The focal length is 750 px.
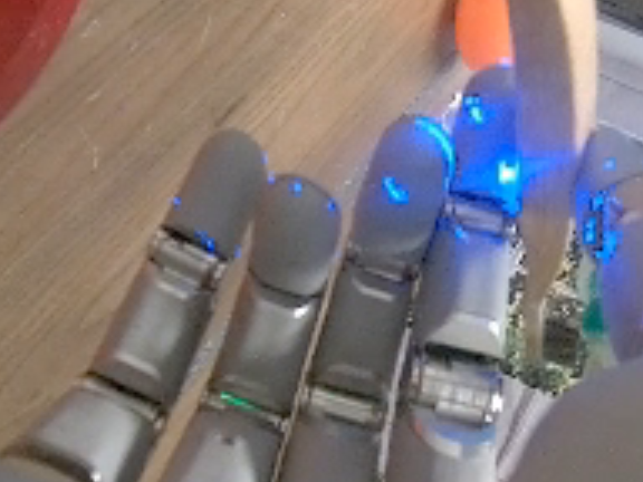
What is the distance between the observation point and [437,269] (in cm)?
12.4

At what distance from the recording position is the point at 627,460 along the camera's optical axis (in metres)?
0.052

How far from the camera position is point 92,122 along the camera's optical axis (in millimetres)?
314

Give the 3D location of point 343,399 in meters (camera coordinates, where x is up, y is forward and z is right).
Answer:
(-0.024, 0.118, 0.004)

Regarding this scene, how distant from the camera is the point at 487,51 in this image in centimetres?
55.2

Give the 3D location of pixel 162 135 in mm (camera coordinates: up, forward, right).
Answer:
(39, 351, -65)

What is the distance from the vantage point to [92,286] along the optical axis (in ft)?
1.146

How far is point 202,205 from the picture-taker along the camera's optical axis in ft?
0.426

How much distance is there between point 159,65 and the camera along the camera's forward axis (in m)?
0.333

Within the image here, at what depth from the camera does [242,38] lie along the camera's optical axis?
0.372 metres

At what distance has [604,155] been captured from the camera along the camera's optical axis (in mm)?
109
